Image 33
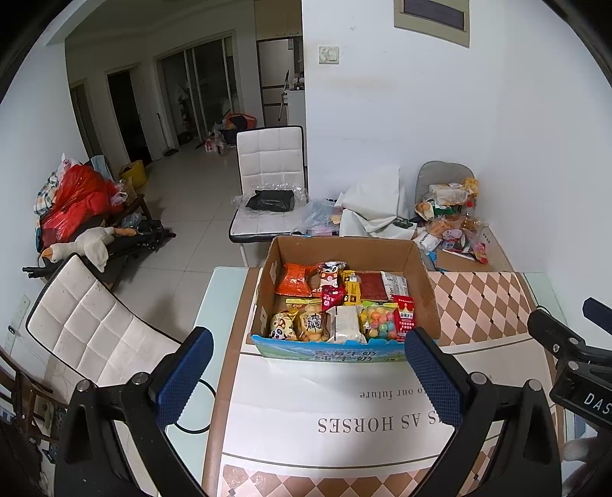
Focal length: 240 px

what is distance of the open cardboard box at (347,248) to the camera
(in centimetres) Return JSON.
{"answer_cm": 52.3}
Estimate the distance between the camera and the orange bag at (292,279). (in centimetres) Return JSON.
{"answer_cm": 51.6}
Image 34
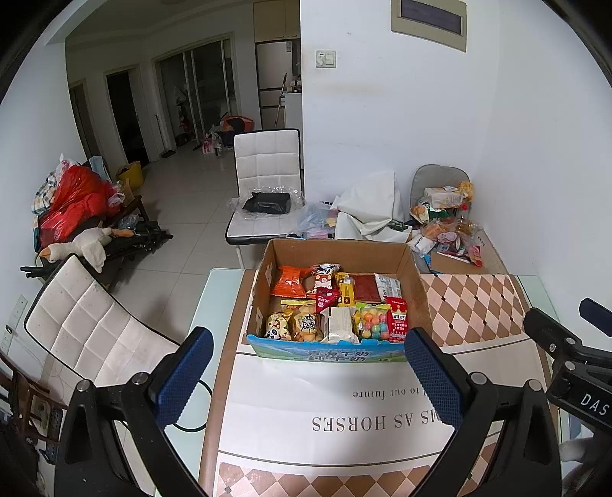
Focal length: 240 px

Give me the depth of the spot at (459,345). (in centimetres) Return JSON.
{"answer_cm": 43.8}
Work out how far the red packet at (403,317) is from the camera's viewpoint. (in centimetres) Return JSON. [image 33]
{"answer_cm": 44.3}
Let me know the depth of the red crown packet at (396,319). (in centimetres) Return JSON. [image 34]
{"answer_cm": 45.4}
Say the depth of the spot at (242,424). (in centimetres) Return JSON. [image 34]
{"answer_cm": 34.1}
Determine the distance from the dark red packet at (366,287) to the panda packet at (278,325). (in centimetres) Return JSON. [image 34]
{"answer_cm": 20.7}
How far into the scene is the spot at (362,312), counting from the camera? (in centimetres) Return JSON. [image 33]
{"answer_cm": 44.0}
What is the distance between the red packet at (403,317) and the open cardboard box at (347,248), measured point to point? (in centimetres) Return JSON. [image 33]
{"answer_cm": 19.6}
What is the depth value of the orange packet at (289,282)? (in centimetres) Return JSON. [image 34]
{"answer_cm": 52.4}
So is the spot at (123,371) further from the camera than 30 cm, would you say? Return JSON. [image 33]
{"answer": true}
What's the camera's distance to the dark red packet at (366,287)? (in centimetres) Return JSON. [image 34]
{"answer_cm": 50.3}
